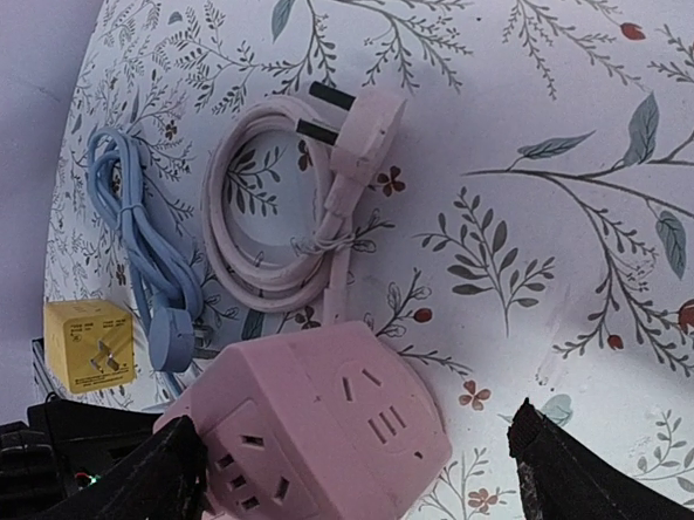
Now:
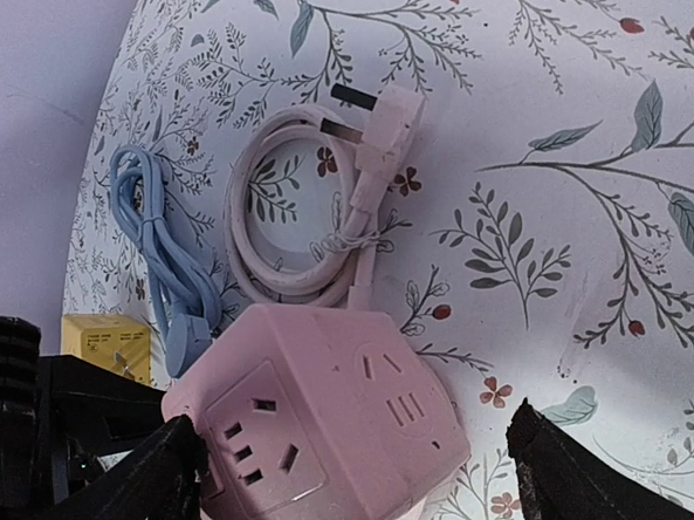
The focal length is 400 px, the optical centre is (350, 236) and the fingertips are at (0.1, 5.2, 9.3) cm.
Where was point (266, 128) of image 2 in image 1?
[244, 119]
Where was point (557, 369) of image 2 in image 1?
[535, 377]
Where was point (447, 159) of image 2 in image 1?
[433, 161]
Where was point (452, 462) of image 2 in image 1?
[435, 468]
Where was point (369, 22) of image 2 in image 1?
[354, 8]
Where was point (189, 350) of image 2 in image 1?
[172, 345]
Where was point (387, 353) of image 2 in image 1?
[367, 367]
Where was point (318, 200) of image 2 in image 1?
[299, 194]
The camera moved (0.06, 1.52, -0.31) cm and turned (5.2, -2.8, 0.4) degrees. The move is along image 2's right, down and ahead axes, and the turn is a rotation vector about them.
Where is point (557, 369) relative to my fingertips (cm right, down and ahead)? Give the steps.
In image 1: (535, 377)
Lens distortion: large, but it mostly cancels out here
With the camera's turn undone = (535, 377) rotated by (-5.2, 2.8, -0.4) degrees = (568, 422)
Parallax in y = 422 - 369 = 53 px
Pixels from centre = 422 - 236 = 186 px
Depth = (focal length × move down - pixels from centre × move ahead) / parallax = (400 × 1.52 - 186 × (-0.31)) / 53 = (608 - (-57.66)) / 53 = 665.66 / 53 = 12.6 cm
Right of the camera ≈ 7.5 cm
Down from the camera ≈ 4.8 cm
From the fingertips = (right, down, depth) - fingertips = (7.5, 4.8, 12.6) - (0.1, 5.2, 9.3) = (7.4, -0.4, 3.3) cm
Between the fingers? no
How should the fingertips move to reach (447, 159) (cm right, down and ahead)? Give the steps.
In image 1: (433, 161)
Lens distortion: small
With the camera's turn undone = (433, 161) rotated by (-5.2, 2.8, -0.4) degrees = (452, 197)
Parallax in y = 197 - 159 = 38 px
Pixels from centre = 197 - 236 = -39 px
Depth = (focal length × move down - pixels from centre × move ahead) / parallax = (400 × 1.52 - (-39) × (-0.31)) / 38 = (608 - 12.09) / 38 = 595.91 / 38 = 15.7 cm
Right of the camera = (x - centre x) × depth / focal length = (447 - 350) × 15.7 / 400 = 3.8 cm
Down from the camera = (y - centre y) × depth / focal length = (159 - 236) × 15.7 / 400 = -3.0 cm
From the fingertips = (right, down, depth) - fingertips = (3.8, -3.0, 15.7) - (0.1, 5.2, 9.3) = (3.7, -8.2, 6.4) cm
Between the fingers? no
